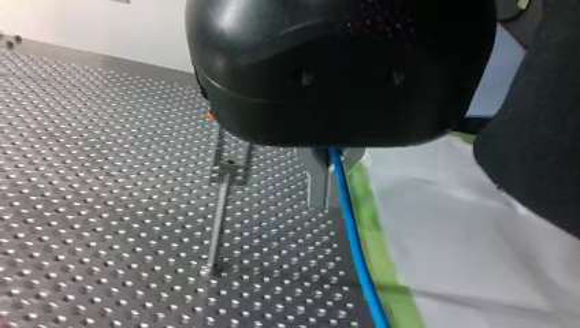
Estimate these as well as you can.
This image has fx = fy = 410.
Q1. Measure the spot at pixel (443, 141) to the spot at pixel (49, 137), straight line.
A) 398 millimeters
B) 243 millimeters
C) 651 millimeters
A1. C) 651 millimeters

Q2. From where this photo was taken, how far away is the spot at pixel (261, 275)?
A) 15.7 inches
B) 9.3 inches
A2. A) 15.7 inches

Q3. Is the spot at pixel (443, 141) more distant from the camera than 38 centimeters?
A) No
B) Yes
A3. B) Yes

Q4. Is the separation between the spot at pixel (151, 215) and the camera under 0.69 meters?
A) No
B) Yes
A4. B) Yes

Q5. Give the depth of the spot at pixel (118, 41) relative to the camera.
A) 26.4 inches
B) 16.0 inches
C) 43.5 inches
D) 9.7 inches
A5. C) 43.5 inches

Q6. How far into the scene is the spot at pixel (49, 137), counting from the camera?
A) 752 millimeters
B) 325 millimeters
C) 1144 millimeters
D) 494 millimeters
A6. D) 494 millimeters

